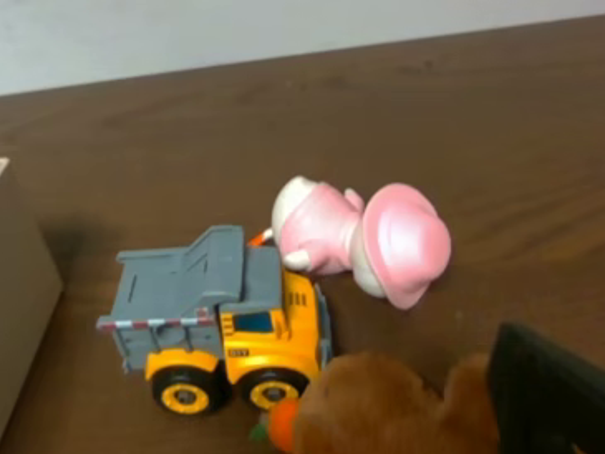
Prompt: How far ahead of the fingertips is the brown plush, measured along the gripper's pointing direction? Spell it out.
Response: Two inches

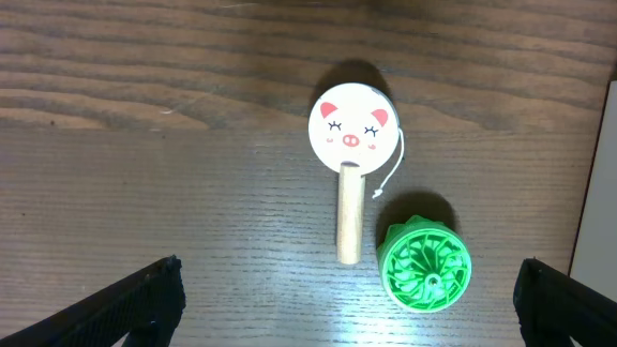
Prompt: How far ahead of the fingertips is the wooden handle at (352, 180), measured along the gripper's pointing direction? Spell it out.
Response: Four inches

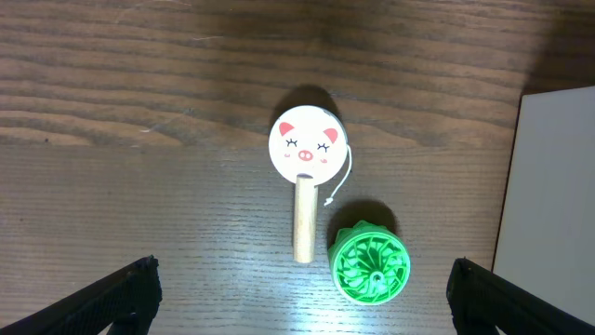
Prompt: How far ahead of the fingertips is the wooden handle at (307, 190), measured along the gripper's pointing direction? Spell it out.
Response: Four inches

